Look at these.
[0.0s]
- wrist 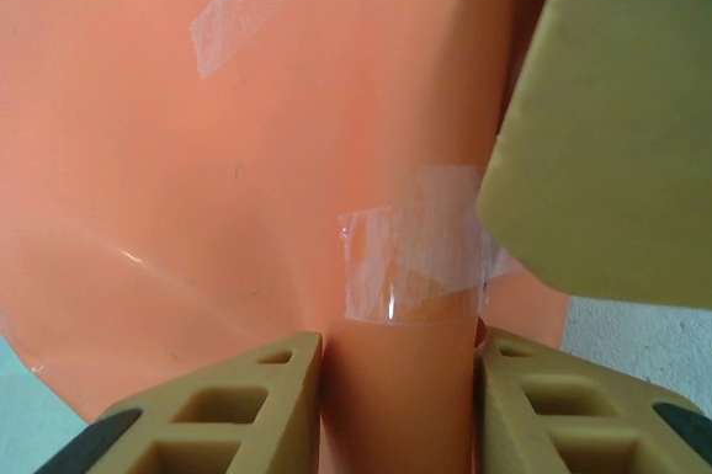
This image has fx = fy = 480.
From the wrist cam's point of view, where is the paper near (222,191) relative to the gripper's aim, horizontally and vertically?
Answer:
Left 0.040 m, up 0.019 m
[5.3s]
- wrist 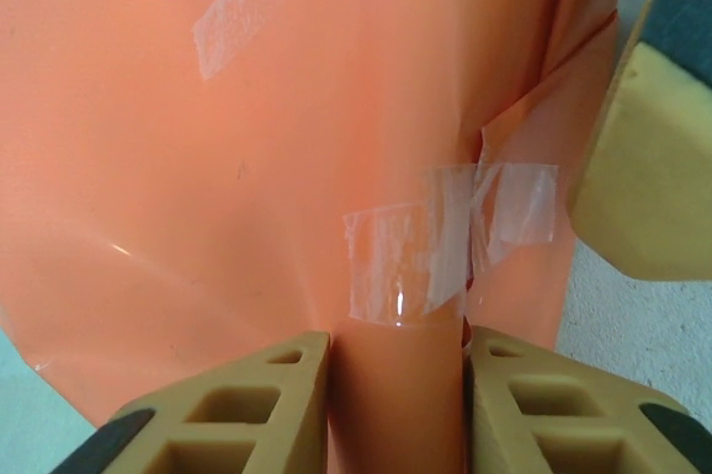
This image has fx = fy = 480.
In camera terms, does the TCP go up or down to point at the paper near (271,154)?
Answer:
Up
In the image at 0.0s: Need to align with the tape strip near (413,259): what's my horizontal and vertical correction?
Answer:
Right 0.003 m, up 0.030 m
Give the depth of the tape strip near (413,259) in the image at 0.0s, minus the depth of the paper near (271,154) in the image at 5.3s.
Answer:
-0.036 m
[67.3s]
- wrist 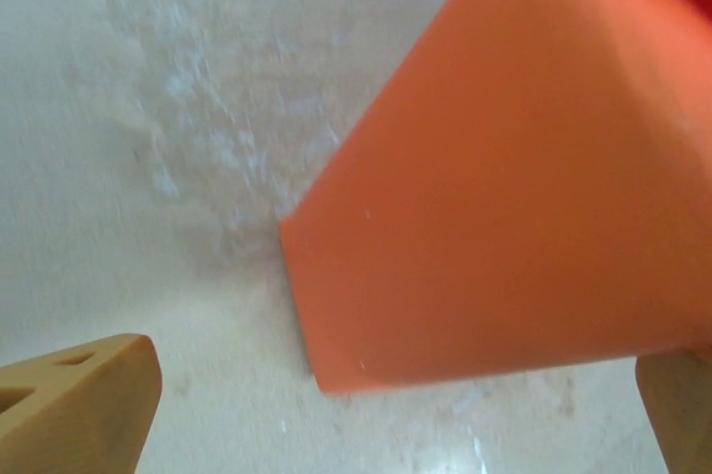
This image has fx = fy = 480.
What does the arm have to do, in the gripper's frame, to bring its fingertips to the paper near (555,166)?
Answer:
Right 0.026 m, up 0.039 m, forward 0.001 m
